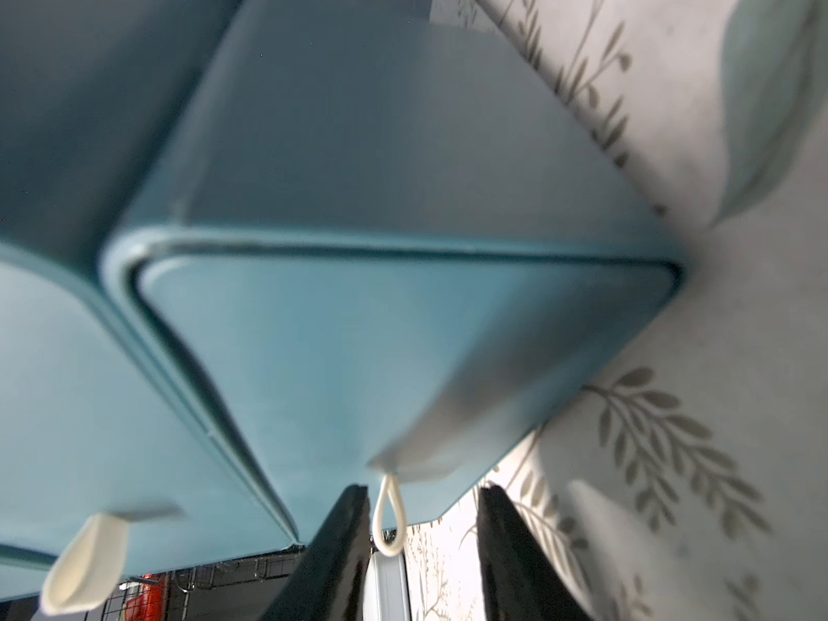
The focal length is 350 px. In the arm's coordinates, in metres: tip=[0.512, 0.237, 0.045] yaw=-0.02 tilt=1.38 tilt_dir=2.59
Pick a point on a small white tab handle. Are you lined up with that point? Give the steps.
Small white tab handle: pixel (84, 574)
Spot straight below the gripper: (535, 494)
Gap right in the picture ≈ -0.005 m
Gap up in the picture ≈ -0.009 m
Picture right, in the arm's axes = (cos(yaw), sin(yaw)) = (cos(-0.02), sin(-0.02)) = (1.000, -0.020)
Picture up, in the arm's axes = (-sin(yaw), cos(yaw)) = (0.020, 1.000)
Move = gap right × picture right + gap up × picture up = -0.005 × (1.000, -0.020) + (-0.009) × (0.020, 1.000) = (-0.005, -0.009) m
New position = tip + move = (0.512, 0.237) + (-0.005, -0.009) = (0.507, 0.228) m
Distance to move = √((-0.005)² + (-0.009)²) = 0.010 m
Lined up (within 0.02 m)? 0.010 < 0.02, so yes
